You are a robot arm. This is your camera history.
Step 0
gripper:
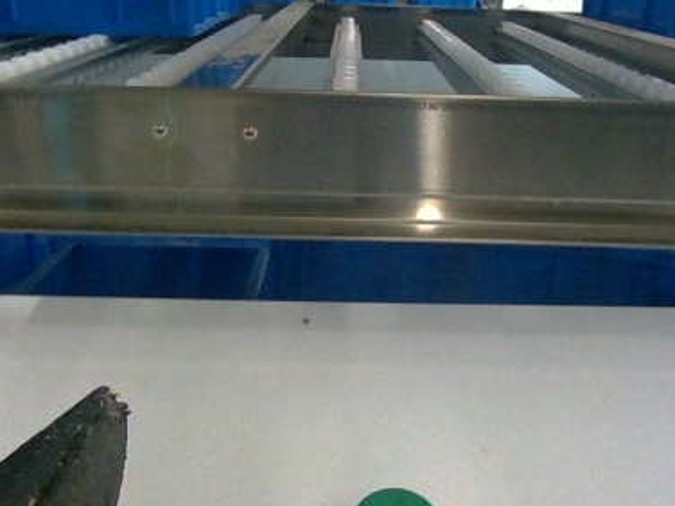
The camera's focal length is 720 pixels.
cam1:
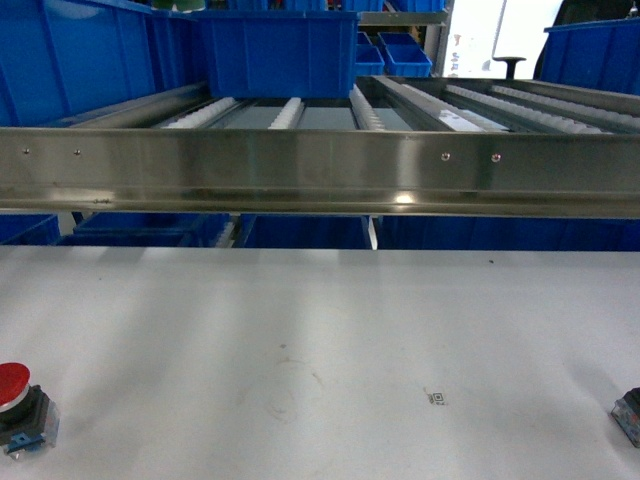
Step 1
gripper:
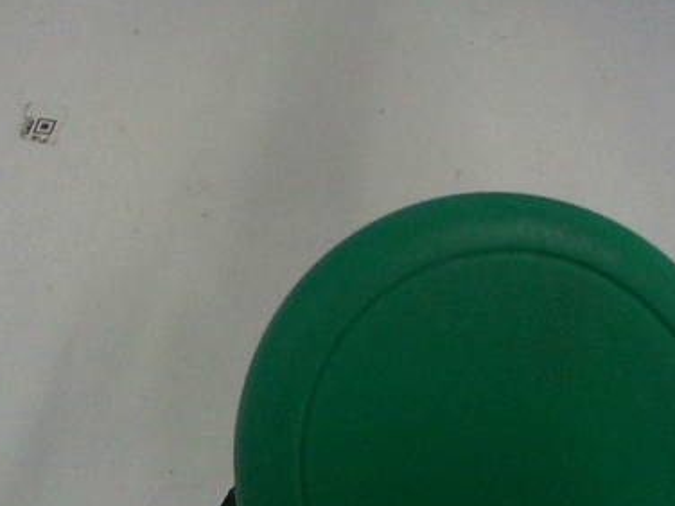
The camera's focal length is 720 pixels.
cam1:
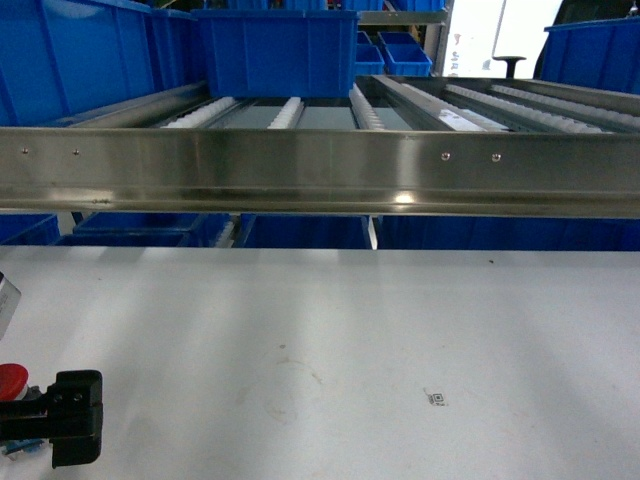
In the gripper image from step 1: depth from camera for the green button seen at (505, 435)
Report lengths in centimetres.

6.0

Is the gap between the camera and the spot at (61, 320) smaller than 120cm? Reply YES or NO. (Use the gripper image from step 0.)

YES.

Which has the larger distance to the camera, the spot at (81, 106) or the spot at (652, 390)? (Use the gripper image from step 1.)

spot at (81, 106)

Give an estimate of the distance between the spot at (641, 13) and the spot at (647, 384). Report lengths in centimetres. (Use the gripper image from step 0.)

74.5

